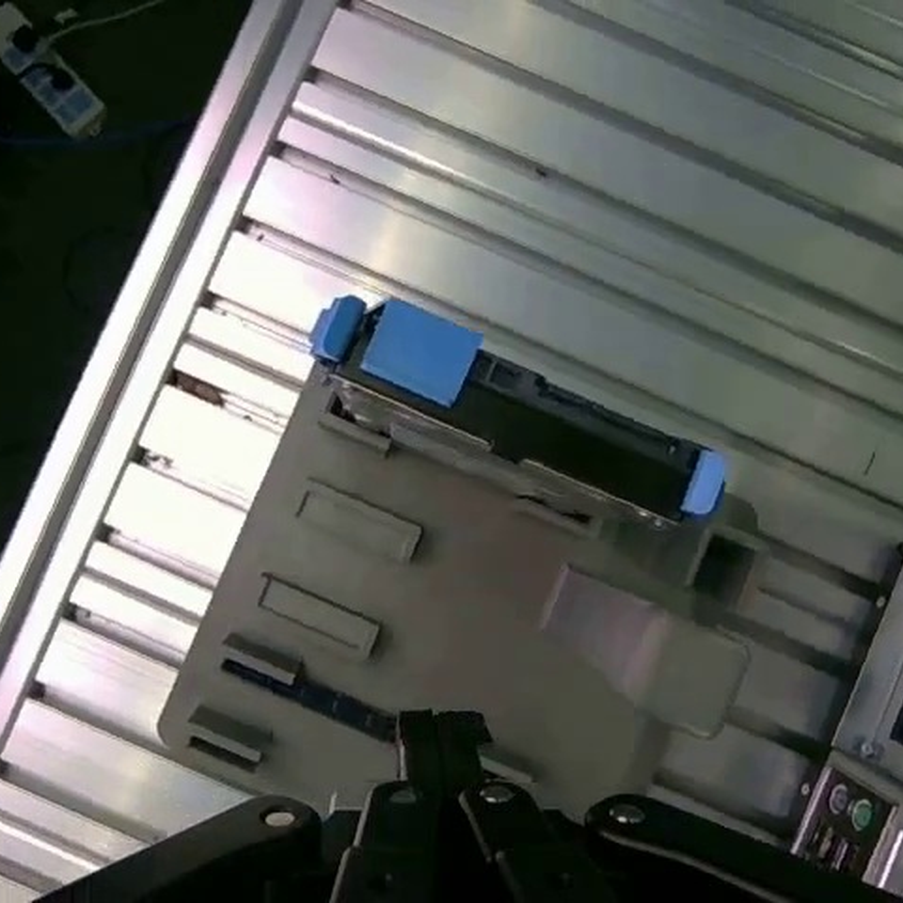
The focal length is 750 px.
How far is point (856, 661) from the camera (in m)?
0.348
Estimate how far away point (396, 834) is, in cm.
9.9
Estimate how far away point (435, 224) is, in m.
0.356
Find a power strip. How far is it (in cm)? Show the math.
Position in the image: (74, 108)
Endpoints: (26, 88), (62, 56)
Size in the image = √((62 - 26)² + (88 - 56)²) = 48 px
Actual size ≈ 7.3 cm
Depth = focal length · actual size / size in the image = 750 · 7.3 / 48 = 114.1 cm
